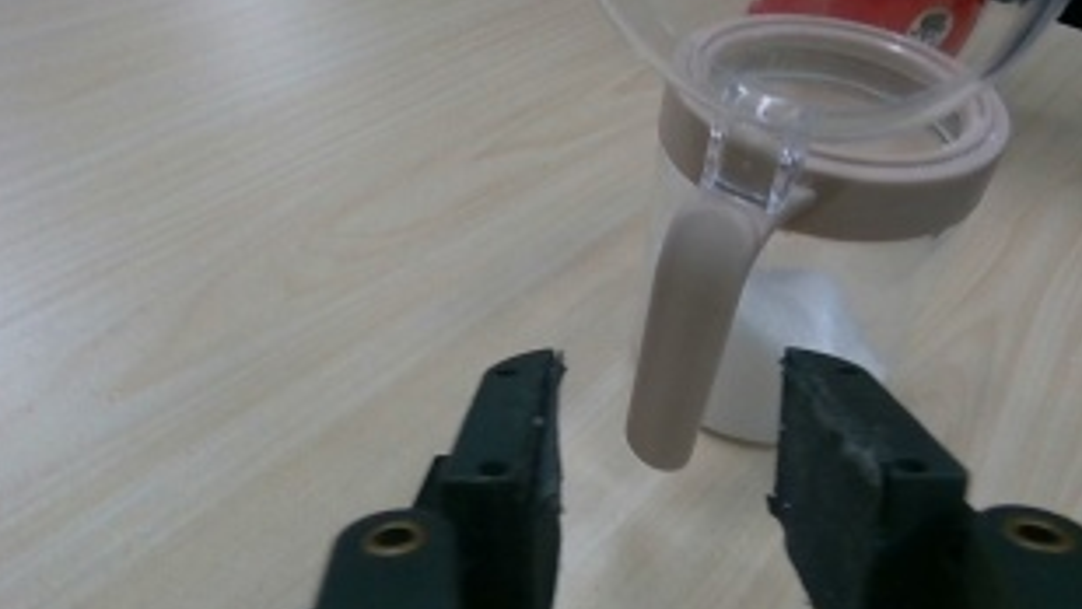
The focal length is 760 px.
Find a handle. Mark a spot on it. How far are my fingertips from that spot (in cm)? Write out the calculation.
Where the fingertips would meet: at (677, 407), depth ≈ 11.4 cm
Handle: at (719, 232), depth ≈ 14.4 cm
Ahead = object depth − fingertip depth = 14.4 − 11.4 = 3.0 cm
Right of the fingertips ≈ 1.1 cm
Down from the fingertips ≈ -3.1 cm
Distance = √(ahead² + right² + down²) = √(3.0² + 1.1² + (-3.1)²) = 4.5 cm
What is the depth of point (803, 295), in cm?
18.1
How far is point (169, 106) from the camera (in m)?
0.319
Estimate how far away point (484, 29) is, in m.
0.395
